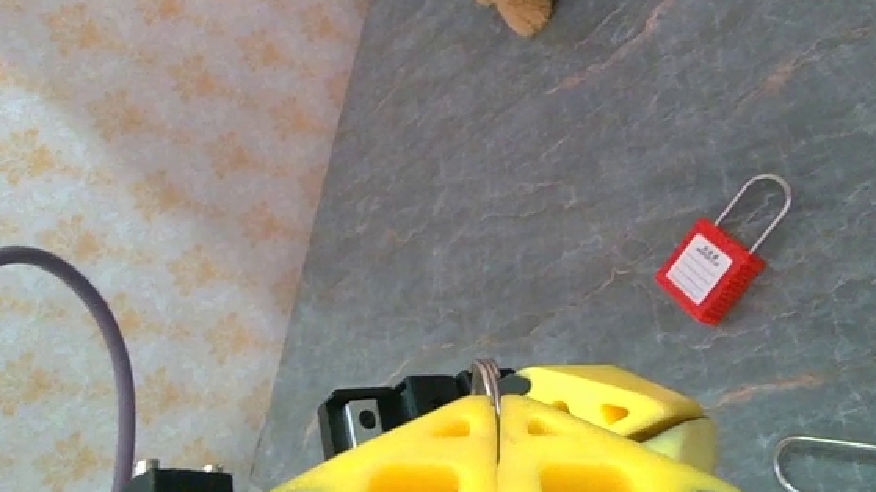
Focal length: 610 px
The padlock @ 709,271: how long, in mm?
88 mm.
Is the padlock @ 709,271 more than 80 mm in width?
No.
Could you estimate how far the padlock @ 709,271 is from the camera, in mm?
326 mm.
